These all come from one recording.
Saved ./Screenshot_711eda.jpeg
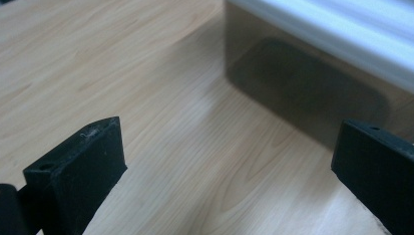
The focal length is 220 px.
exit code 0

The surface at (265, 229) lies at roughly 197 millimeters from the camera.
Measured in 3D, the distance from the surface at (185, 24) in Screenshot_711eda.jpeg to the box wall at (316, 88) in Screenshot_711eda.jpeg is 218 millimeters.
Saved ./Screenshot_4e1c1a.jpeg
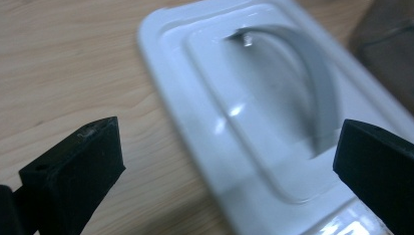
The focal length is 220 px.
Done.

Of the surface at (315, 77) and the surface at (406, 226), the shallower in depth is the surface at (406, 226).
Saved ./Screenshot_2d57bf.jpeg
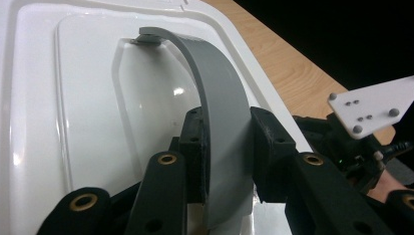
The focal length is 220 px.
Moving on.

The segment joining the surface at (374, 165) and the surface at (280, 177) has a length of 192 millimeters.
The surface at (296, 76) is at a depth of 495 millimeters.
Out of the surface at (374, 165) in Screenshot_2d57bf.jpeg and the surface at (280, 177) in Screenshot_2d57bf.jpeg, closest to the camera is the surface at (280, 177) in Screenshot_2d57bf.jpeg.
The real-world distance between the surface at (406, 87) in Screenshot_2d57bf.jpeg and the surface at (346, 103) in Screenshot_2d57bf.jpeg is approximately 54 millimeters.
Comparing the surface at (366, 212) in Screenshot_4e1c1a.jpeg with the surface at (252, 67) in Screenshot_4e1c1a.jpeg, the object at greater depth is the surface at (252, 67) in Screenshot_4e1c1a.jpeg.
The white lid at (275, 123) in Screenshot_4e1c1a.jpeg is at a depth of 174 millimeters.
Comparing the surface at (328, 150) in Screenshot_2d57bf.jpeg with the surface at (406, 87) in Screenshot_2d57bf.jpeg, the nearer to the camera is the surface at (406, 87) in Screenshot_2d57bf.jpeg.
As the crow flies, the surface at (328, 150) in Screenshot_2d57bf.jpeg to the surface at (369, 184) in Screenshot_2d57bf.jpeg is 48 millimeters.
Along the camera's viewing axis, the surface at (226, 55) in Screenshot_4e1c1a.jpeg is 203 millimeters out.
